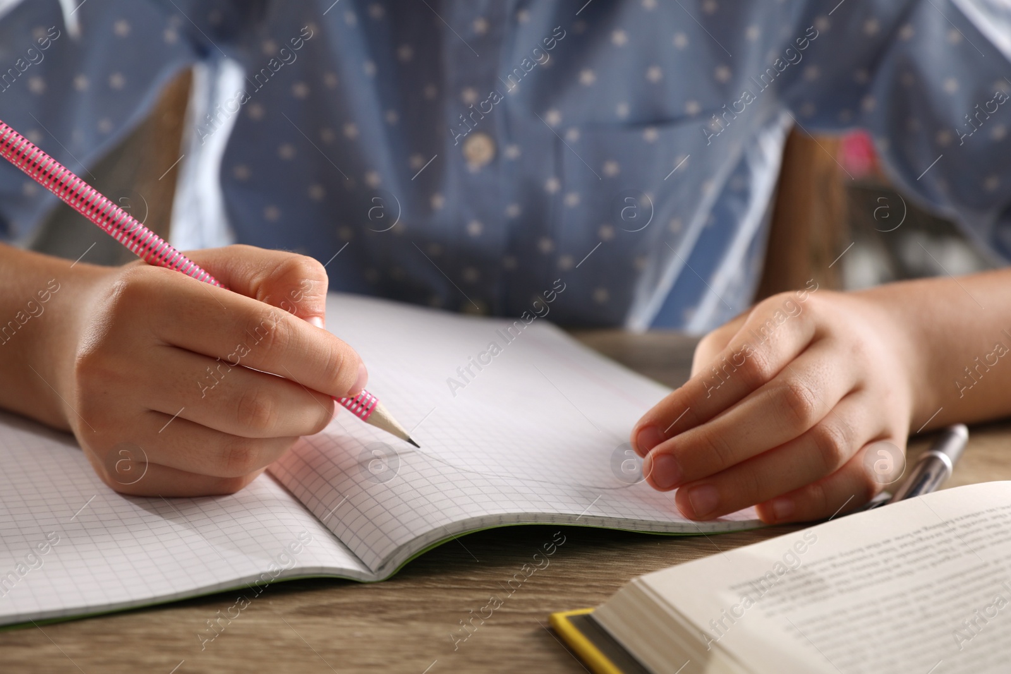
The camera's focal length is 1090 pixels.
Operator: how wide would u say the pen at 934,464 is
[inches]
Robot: Close to 0.4 inches.
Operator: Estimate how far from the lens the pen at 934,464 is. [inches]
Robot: Somewhere near 13.6 inches.
